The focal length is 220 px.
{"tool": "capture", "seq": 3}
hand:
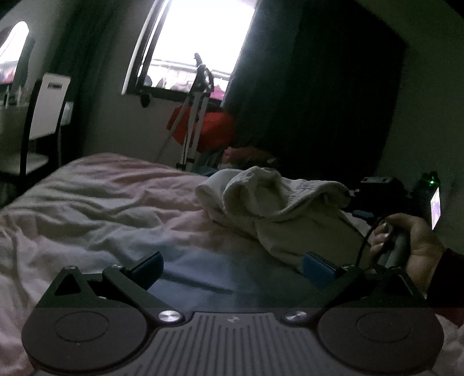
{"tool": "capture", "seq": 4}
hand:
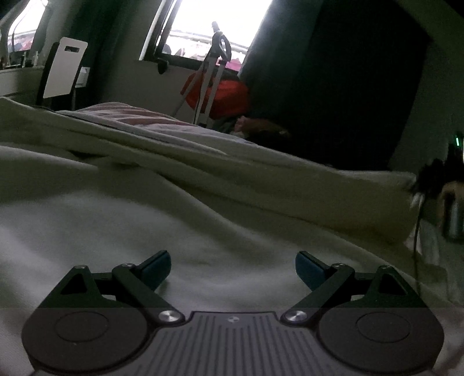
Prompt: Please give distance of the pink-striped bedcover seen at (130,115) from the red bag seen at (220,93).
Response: 0.818m.

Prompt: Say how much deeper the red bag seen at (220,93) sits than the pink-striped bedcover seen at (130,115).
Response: 0.680m.

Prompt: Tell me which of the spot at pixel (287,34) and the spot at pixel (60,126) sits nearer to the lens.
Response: The spot at pixel (60,126).

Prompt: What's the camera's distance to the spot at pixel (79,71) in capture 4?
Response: 0.920m.

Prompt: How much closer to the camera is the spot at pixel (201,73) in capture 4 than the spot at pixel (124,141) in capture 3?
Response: 0.449m.

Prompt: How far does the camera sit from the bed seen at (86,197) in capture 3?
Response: 0.354m.

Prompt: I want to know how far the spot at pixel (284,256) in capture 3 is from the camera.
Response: 0.338m.

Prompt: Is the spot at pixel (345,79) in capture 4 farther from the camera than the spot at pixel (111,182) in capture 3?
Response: Yes.

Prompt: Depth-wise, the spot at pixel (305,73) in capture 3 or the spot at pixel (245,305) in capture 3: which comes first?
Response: The spot at pixel (245,305) in capture 3.

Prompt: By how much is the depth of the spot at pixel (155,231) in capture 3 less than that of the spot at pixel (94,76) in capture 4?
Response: 0.913m.

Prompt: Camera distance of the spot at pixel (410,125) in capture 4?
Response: 1.465m.

